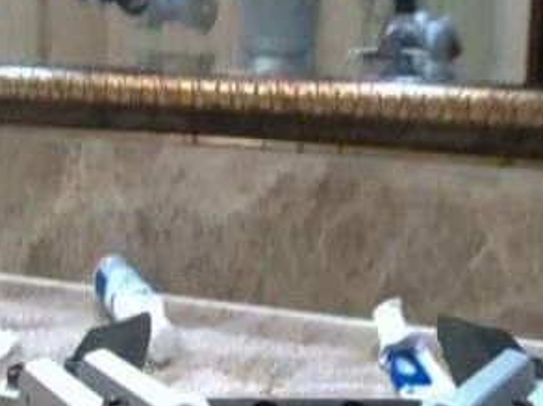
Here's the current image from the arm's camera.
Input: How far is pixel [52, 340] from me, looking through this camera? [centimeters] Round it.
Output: 57 cm, roughly.
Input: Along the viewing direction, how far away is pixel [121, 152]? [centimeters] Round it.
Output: Its depth is about 63 cm.
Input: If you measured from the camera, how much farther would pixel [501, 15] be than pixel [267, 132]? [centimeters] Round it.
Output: Pixel [501, 15] is farther by 157 cm.
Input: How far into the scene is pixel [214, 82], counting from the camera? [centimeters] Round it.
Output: Approximately 58 cm.
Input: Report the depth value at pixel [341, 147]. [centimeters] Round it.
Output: 58 cm from the camera.
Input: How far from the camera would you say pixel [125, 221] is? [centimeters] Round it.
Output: I'd say 64 cm.
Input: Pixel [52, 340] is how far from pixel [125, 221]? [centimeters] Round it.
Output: My estimate is 12 cm.
